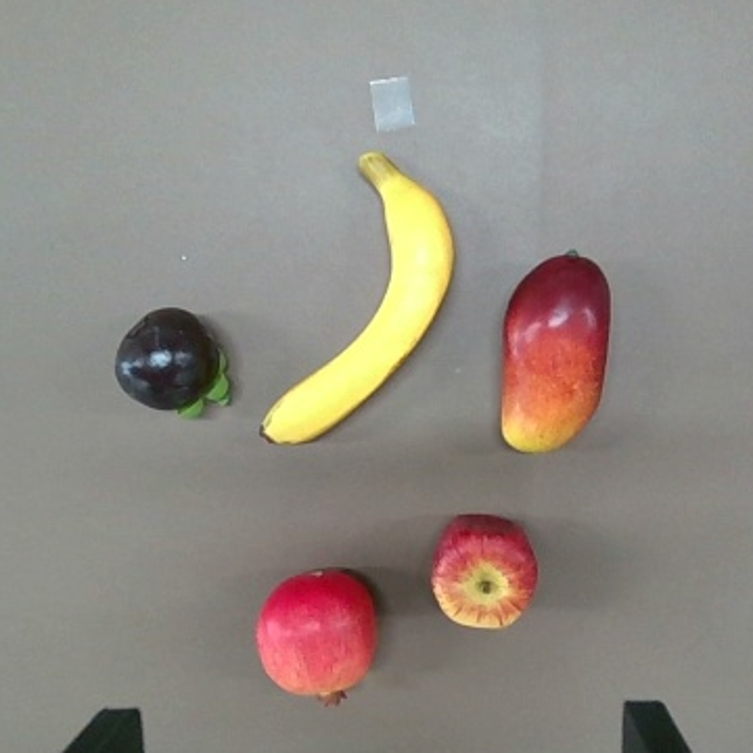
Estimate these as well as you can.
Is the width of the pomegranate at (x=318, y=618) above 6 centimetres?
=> yes
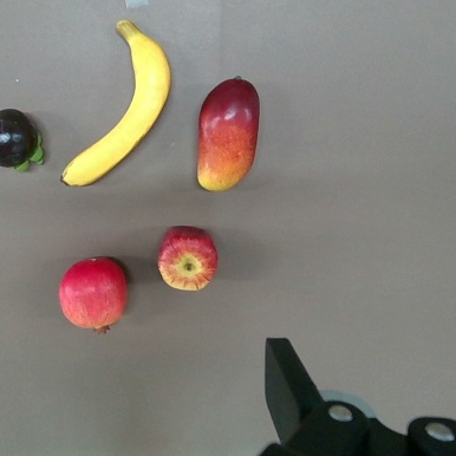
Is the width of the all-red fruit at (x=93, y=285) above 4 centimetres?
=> yes
